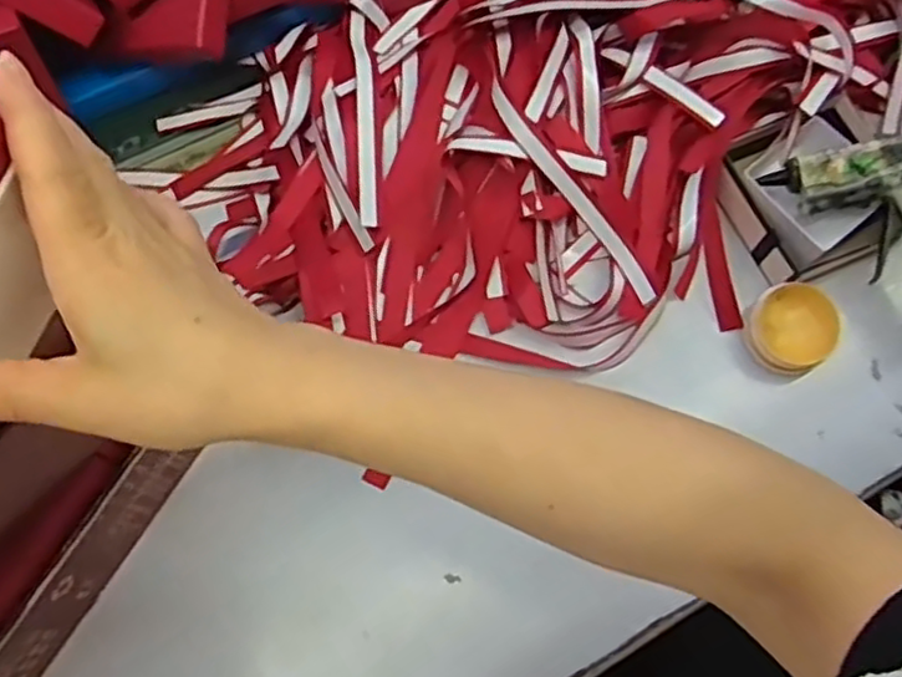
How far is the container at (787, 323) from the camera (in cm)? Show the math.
Endpoints: (743, 328), (841, 328)
Actual size ≈ 6.2 cm
Size in pixels = 841 − 743 = 98 px
Focal length ≈ 780 px
Depth = focal length × actual size ÷ size in pixels = 780 × 6.2 ÷ 98 = 49.3 cm
